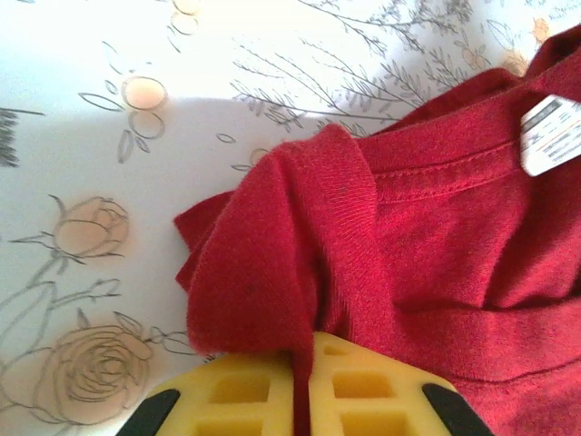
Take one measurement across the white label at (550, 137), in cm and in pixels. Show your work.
Actual span ≈ 2.4 cm
Edges: (550, 94), (550, 169)
Span in pixels = 169 - 94 = 75 px
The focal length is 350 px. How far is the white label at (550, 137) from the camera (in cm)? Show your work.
Depth = focal length * actual span / span in pixels = 350 * 2.4 / 75 = 11.2 cm
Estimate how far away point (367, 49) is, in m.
0.156
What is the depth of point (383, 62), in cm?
16.0
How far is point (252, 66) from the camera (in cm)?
12.9
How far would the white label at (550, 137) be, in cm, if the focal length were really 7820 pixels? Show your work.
Depth = focal length * actual span / span in pixels = 7820 * 2.4 / 75 = 250.2 cm
